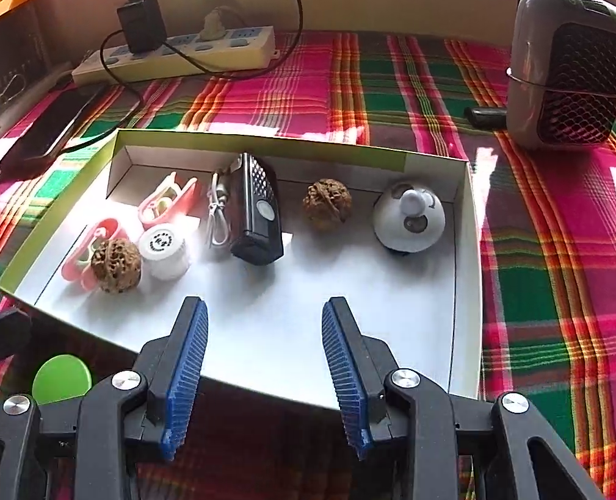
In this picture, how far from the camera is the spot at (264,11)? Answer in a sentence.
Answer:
That's 41.9 centimeters.
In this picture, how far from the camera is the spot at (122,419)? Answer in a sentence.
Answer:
That's 6.6 centimeters.
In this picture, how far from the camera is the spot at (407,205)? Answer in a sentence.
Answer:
That's 19.7 centimeters.
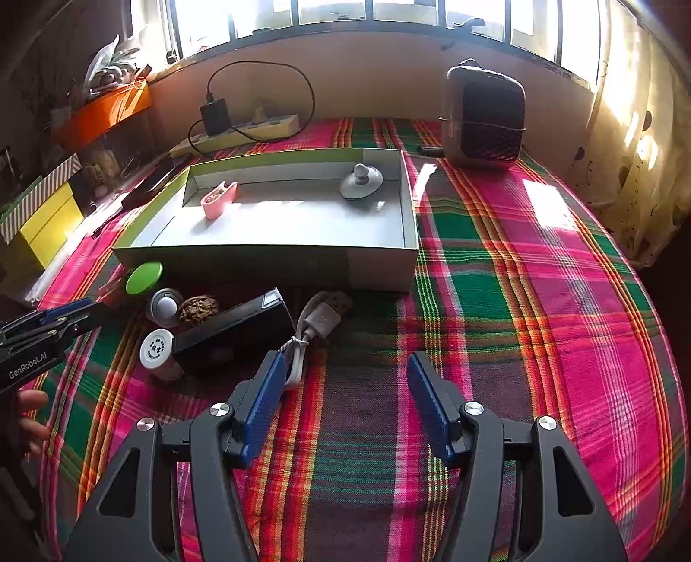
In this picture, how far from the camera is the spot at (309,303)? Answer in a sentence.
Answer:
That's 14.9 centimeters.
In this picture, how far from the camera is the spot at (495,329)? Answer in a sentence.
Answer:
That's 14.0 centimeters.
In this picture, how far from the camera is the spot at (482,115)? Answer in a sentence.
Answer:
That's 22.5 centimeters.
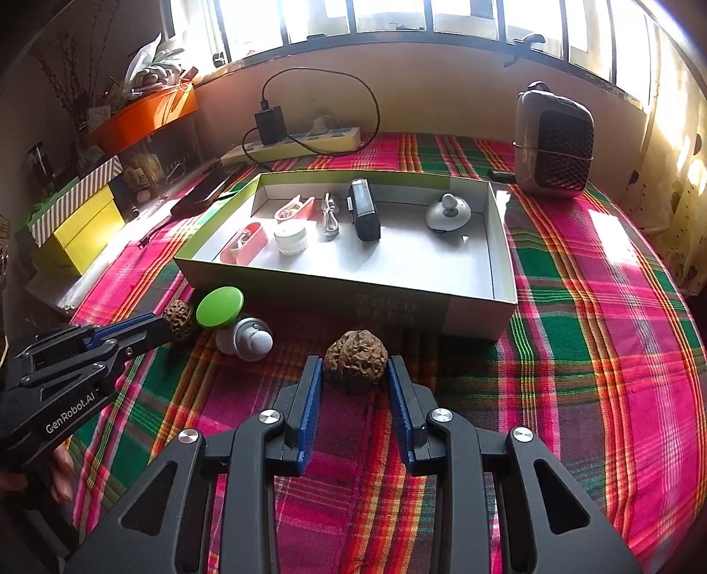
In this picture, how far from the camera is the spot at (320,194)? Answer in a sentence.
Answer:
That's 26.9 centimeters.
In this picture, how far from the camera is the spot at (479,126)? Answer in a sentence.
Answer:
That's 40.9 centimeters.
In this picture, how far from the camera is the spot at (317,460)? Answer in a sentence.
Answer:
That's 11.6 centimeters.
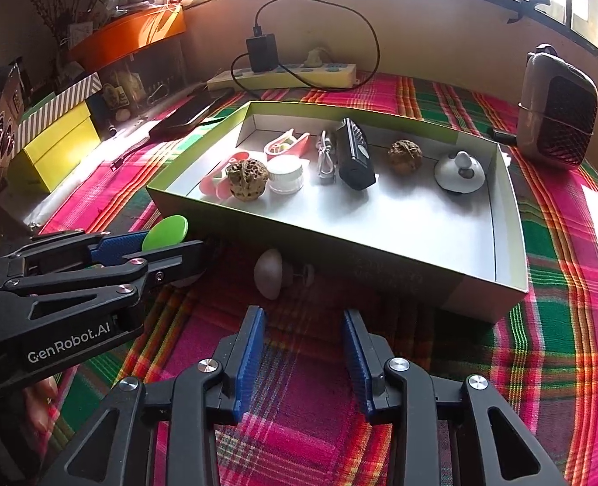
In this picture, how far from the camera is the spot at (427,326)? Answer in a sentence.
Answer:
That's 12.3 centimeters.
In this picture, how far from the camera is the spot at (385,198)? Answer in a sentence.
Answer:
That's 18.4 centimeters.
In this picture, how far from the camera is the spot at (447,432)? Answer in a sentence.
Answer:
That's 8.7 centimeters.
